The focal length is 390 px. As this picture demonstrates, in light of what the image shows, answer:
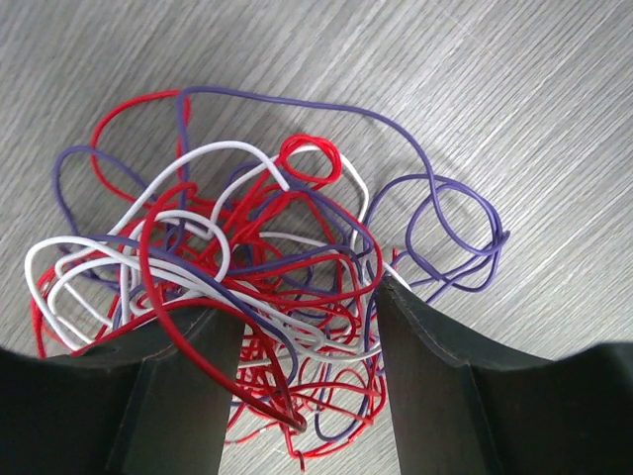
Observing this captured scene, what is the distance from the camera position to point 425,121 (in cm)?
15.0

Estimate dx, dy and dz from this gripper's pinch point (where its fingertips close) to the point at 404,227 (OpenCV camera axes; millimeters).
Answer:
(40, -22, 18)

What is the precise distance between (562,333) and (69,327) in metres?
0.238

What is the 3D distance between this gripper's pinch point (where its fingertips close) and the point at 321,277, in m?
0.021

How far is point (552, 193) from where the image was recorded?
17.0 centimetres

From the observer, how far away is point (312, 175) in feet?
0.500

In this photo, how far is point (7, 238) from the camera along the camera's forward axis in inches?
5.75

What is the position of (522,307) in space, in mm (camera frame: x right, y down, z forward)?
(103, 35, 194)

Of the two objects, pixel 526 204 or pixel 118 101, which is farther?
pixel 526 204

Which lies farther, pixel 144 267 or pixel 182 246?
pixel 182 246

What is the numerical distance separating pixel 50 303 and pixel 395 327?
0.130 m

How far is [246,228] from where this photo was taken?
0.467 feet

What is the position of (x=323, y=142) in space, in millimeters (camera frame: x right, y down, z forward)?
(2, -35, 143)

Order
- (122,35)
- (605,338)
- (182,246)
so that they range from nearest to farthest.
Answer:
1. (122,35)
2. (182,246)
3. (605,338)

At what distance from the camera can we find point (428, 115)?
0.490 ft

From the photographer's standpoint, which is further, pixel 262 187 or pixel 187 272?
pixel 262 187

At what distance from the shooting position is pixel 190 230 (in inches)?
5.42

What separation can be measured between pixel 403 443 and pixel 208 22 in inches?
5.64

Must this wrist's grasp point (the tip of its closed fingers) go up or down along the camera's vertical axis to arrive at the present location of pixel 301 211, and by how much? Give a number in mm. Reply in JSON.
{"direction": "up", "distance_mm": 28}

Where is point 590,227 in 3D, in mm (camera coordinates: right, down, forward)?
(128, -5, 180)

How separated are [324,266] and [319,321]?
0.082 feet

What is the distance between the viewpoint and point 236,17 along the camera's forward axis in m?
0.128

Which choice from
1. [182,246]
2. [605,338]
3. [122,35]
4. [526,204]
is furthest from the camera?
[605,338]

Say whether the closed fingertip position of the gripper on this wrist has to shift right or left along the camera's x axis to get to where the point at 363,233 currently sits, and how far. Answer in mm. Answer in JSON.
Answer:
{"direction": "right", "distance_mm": 21}

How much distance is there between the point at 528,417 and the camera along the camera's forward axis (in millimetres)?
50

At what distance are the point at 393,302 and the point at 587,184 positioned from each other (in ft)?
0.386

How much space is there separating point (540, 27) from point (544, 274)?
110 millimetres
